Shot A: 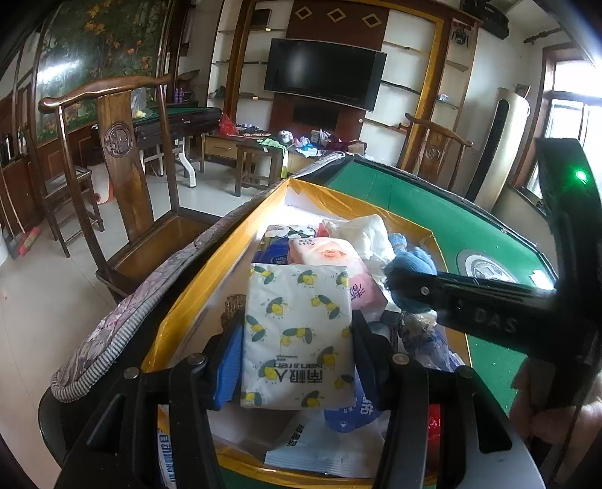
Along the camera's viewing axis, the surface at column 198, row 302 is 0.156 meters out.
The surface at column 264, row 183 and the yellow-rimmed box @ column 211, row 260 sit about 1.912 meters from each other.
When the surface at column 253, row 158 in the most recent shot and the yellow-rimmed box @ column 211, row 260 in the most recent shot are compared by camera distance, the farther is the surface at column 253, row 158 in the most recent shot.
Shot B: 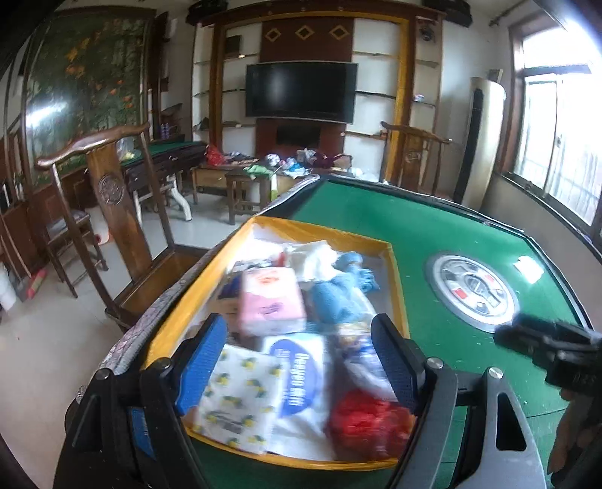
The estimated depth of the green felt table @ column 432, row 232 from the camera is 0.480 meters.
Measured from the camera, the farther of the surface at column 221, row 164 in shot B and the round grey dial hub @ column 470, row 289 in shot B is the surface at column 221, row 164 in shot B.
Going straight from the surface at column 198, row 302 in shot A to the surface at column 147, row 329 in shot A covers 0.052 meters.
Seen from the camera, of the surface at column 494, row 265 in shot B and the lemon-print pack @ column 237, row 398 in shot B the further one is the surface at column 494, row 265 in shot B.
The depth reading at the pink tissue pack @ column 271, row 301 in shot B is 0.193 meters.
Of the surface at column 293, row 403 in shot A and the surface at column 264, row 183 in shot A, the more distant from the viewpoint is the surface at column 264, row 183 in shot A.
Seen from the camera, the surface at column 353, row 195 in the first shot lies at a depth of 0.441 meters.
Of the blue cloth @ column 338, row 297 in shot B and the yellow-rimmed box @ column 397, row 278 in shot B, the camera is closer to the blue cloth.
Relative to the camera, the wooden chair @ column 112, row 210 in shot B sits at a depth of 0.517 meters.
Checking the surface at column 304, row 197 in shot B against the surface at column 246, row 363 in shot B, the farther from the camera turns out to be the surface at column 304, row 197 in shot B.
